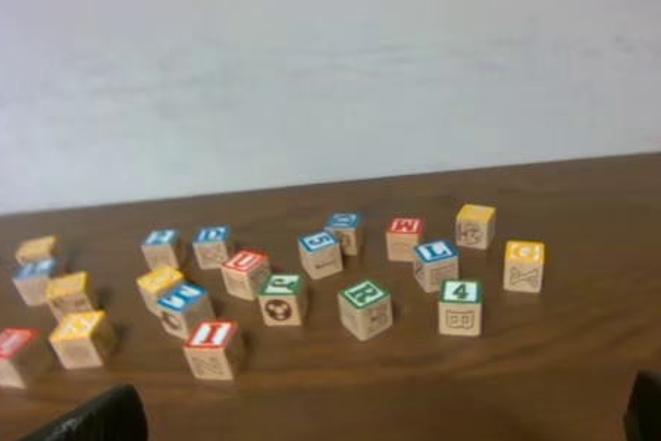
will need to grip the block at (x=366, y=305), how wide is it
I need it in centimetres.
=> 4.3 cm.
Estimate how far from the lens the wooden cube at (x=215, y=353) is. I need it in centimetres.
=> 32.3 cm.
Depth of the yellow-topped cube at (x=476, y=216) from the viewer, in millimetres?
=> 450 mm.
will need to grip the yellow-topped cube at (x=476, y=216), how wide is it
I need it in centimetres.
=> 3.4 cm.
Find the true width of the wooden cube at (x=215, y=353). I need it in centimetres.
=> 4.1 cm.
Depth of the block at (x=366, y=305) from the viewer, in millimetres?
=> 348 mm.
